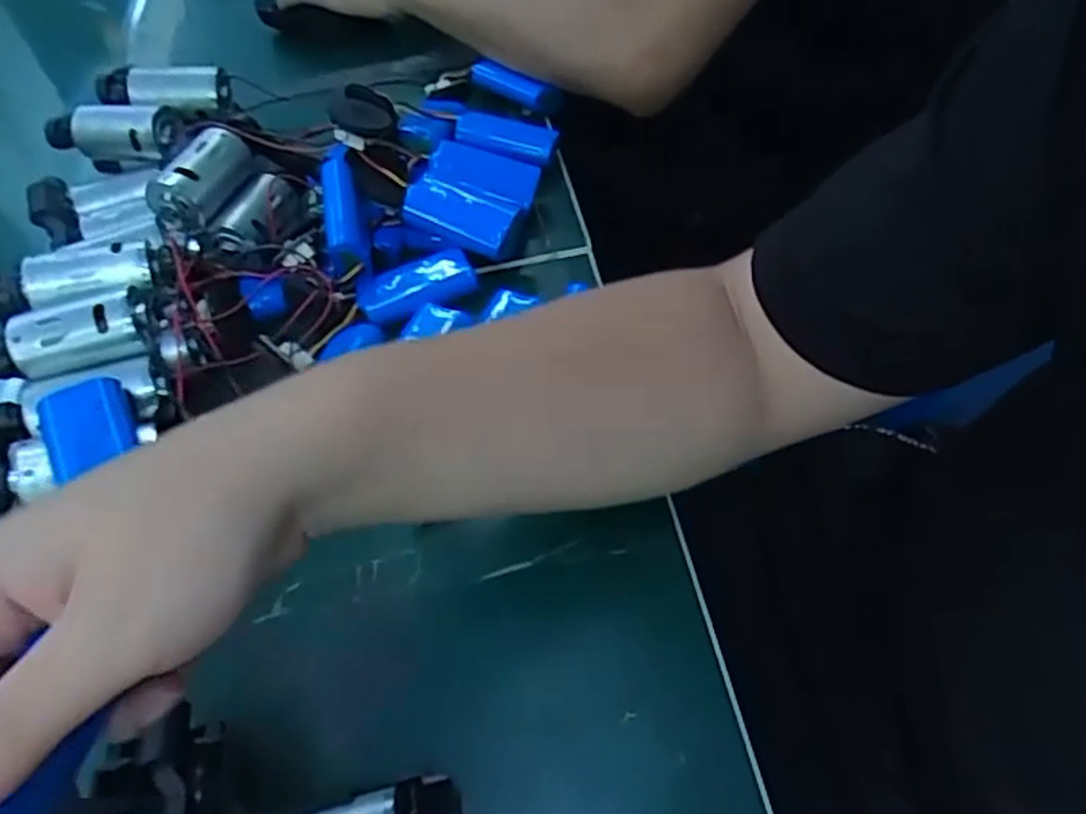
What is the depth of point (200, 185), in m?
0.443
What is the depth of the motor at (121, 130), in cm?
52.1
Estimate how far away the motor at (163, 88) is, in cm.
53.6
